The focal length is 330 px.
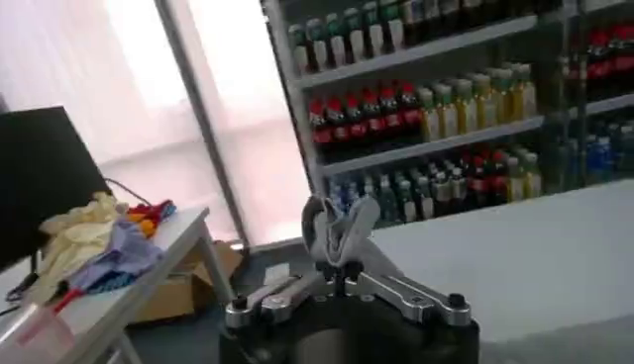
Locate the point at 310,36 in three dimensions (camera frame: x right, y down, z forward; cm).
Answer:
(-2.9, -56.8, 123.2)

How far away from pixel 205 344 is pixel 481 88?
1.68m

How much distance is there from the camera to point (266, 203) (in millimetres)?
2099

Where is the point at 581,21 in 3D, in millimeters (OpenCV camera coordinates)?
(812, -510, 1004)

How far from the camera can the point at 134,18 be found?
1.77 metres

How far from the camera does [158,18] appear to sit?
1760 mm

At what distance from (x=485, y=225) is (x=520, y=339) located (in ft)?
0.78

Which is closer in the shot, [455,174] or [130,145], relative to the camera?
[455,174]

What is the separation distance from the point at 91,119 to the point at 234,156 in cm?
90.2

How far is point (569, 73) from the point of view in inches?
42.22

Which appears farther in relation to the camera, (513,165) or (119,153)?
(119,153)

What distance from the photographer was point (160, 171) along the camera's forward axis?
207.8 cm

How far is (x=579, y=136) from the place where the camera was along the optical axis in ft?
3.67

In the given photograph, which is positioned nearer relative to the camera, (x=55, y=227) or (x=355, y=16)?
(x=55, y=227)

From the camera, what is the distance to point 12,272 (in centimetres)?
93.5

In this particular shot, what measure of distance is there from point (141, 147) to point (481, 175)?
1.92 metres

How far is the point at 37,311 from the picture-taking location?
44.4 cm

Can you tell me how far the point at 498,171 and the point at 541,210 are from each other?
2.781 ft

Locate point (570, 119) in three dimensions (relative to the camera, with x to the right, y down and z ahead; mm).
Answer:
(882, -235, 1134)

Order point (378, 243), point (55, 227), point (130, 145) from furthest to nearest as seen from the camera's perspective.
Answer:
point (130, 145)
point (55, 227)
point (378, 243)

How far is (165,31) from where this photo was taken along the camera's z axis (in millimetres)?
1733

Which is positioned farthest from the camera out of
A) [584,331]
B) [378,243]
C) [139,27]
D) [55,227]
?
[139,27]

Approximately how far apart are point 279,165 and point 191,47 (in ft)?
2.69
